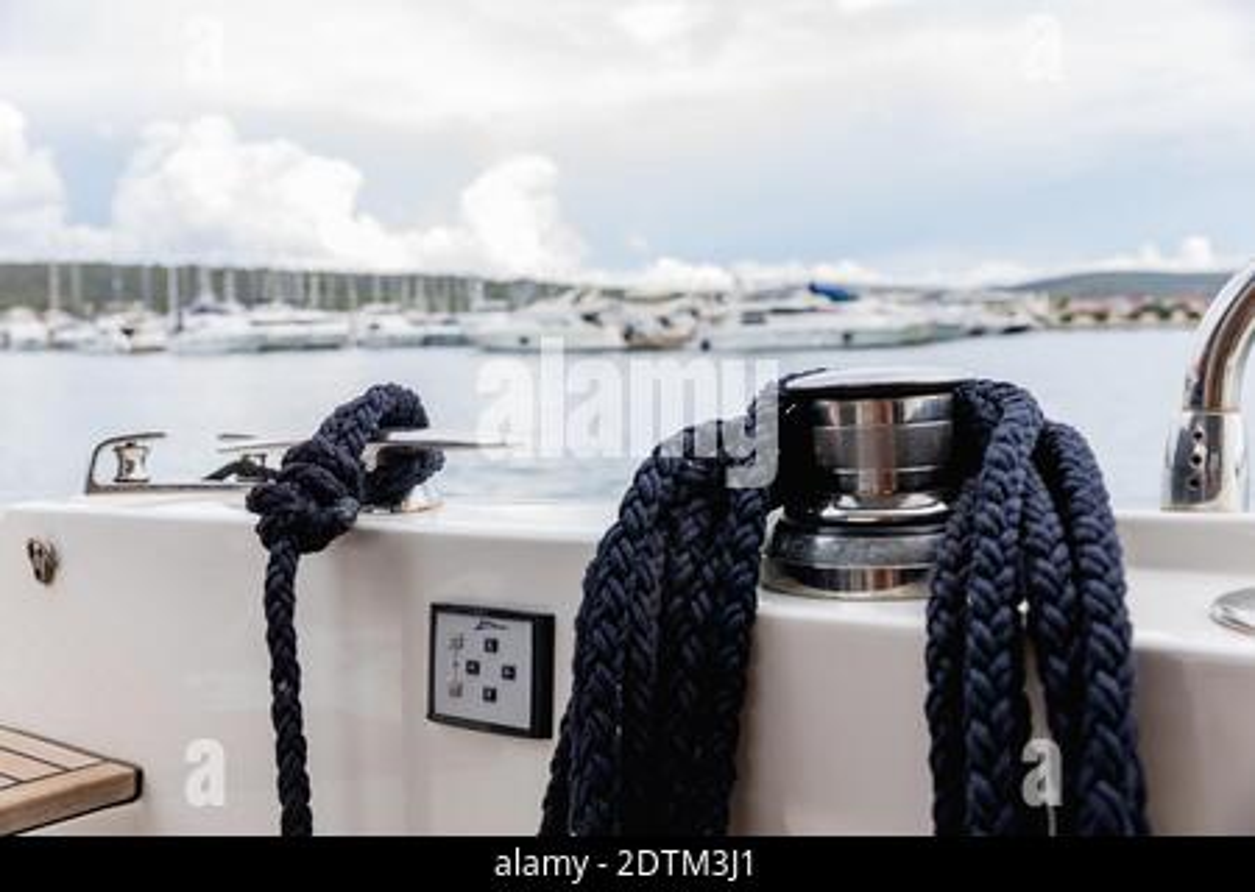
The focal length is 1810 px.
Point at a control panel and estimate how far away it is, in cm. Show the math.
Pixel: (492, 670)
Edges: (433, 606), (550, 734)
Size in the image = √((550 - 433)² + (734 - 606)²) = 173 px
Real size ≈ 14.1 cm
Distance from the camera = focal length × real size / size in the image = 1810 × 14.1 / 173 = 147.5 cm
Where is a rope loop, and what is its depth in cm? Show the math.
Pixel: (313, 525)
Edges: (285, 832), (369, 391)
Size in the image = √((369 - 285)² + (832 - 391)²) = 449 px
Real size ≈ 37.1 cm
Distance from the camera = focal length × real size / size in the image = 1810 × 37.1 / 449 = 149.6 cm
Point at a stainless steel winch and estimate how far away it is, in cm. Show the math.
Pixel: (863, 483)
Edges: (832, 595), (893, 369)
Size in the image = √((893 - 832)² + (595 - 369)²) = 234 px
Real size ≈ 17.1 cm
Distance from the camera = focal length × real size / size in the image = 1810 × 17.1 / 234 = 132.3 cm
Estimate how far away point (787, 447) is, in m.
1.374
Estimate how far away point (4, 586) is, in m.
1.839
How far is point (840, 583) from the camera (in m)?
1.323
